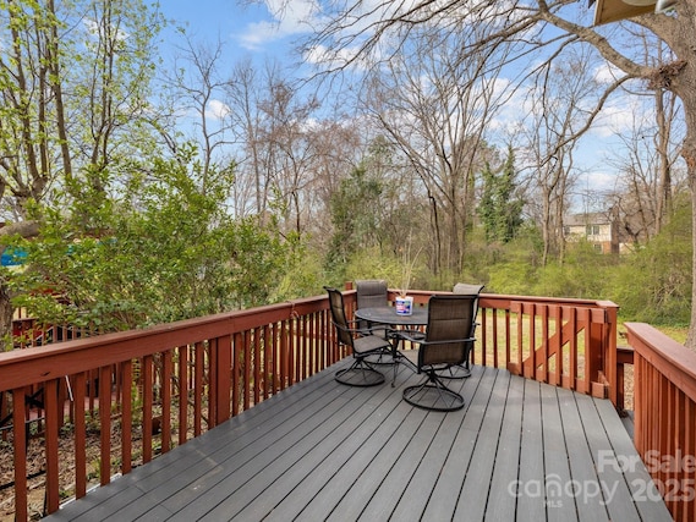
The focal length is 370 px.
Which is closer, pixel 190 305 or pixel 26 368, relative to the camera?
pixel 26 368

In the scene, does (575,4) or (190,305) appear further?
(575,4)

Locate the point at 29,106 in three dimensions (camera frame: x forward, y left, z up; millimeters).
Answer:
(4741, 4279, 2071)

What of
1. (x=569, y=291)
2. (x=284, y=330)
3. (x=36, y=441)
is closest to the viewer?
(x=284, y=330)

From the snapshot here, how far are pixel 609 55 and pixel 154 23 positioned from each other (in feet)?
22.6

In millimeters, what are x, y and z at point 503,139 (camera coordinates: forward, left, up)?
(12797, -5303, 4150)

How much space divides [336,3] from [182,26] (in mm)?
2703

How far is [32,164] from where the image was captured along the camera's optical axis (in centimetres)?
492

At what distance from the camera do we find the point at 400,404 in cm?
327

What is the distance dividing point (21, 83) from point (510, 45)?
24.7 ft

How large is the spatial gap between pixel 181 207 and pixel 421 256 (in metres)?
10.3

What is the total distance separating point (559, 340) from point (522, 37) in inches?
215

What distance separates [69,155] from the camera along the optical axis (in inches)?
219

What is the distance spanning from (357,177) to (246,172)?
149 inches

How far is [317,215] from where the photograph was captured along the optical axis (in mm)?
13214

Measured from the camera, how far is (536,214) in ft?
41.2

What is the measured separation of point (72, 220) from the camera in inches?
103

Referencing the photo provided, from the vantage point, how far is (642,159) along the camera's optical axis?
11944mm

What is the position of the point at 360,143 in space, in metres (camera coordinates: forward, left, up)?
(12.52, -0.40, 4.00)

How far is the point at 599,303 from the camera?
363 centimetres

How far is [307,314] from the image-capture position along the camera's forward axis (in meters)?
3.98

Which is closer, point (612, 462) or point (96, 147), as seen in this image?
point (612, 462)

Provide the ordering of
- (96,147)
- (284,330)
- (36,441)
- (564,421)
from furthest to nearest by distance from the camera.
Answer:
(96,147) > (36,441) > (284,330) > (564,421)
